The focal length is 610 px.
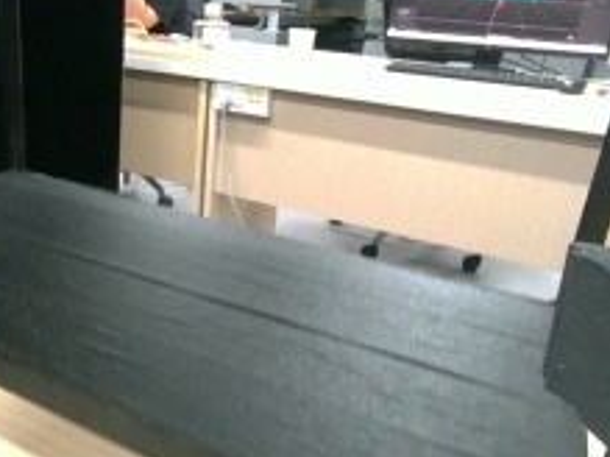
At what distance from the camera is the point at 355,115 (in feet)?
5.331

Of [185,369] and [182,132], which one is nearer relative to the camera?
[185,369]

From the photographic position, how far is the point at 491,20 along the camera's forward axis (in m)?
1.872

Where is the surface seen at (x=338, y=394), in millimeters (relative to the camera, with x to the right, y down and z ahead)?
(11, 57, 215)

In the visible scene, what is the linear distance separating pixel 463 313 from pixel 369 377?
3.03 inches

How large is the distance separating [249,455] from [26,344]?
0.095m

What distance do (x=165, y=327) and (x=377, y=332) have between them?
0.285 feet

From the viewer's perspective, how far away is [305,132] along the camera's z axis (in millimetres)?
1700

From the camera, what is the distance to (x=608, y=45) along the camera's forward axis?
181.7 cm

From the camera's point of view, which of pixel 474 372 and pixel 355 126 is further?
pixel 355 126

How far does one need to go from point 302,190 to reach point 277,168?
0.098 m

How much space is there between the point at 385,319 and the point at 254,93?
152.6 cm

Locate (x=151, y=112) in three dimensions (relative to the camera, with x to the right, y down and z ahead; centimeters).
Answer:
(-47.8, -36.1, 183.9)

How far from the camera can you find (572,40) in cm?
183.0

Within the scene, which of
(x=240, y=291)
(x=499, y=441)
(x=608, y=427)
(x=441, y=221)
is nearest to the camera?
(x=608, y=427)

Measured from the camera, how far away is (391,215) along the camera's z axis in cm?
166.3

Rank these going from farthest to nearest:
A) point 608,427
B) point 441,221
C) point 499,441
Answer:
1. point 441,221
2. point 499,441
3. point 608,427

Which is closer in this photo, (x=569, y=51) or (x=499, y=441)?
(x=499, y=441)

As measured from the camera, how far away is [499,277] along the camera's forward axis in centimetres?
234.2

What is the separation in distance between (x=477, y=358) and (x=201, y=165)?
64.83 inches

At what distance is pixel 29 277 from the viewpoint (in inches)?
10.19

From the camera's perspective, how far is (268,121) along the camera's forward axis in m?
1.739

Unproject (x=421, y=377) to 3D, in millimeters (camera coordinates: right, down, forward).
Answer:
(41, 54, 233)
